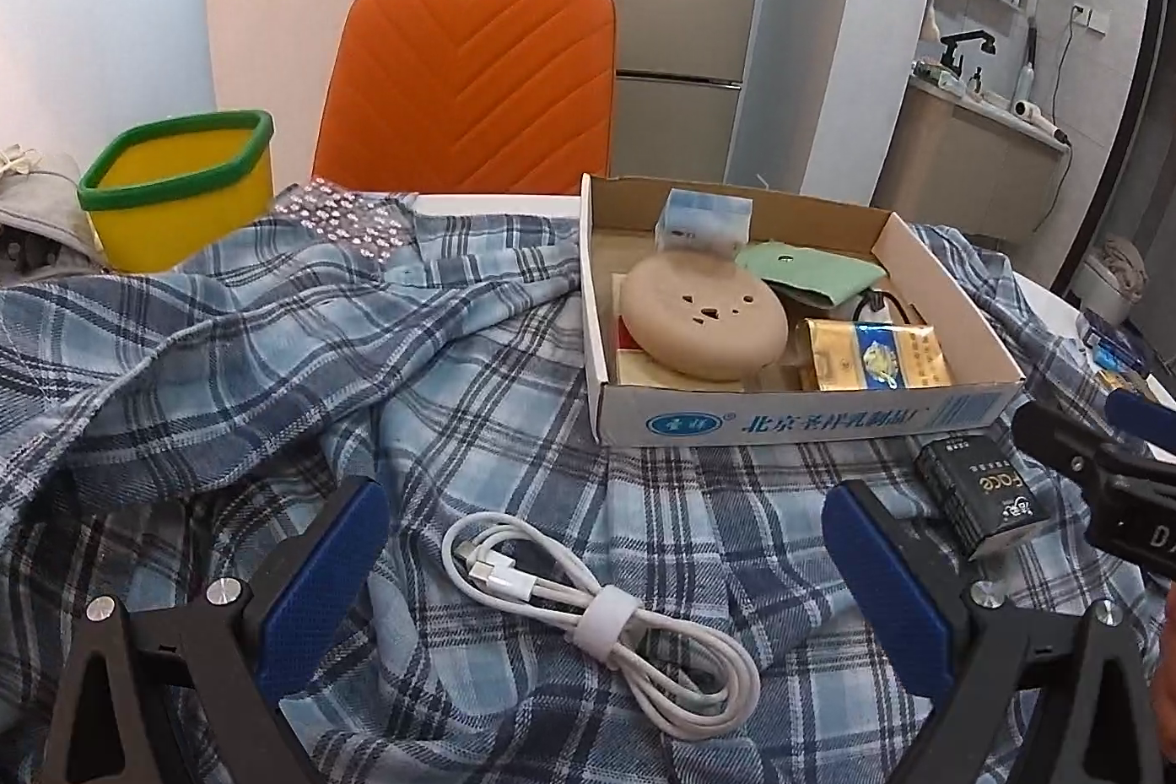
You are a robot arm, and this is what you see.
Suppose the plaid shirt at (165, 474) gets flicked horizontally so it leaves the picture as soon as possible. Does it go left or right? Format: JSON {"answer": "left"}
Bucketing x into two bins where bin 0 is the right half, which does the part of the plaid shirt at (165, 474) fall in, column 1 or column 0? Format: JSON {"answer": "column 1"}
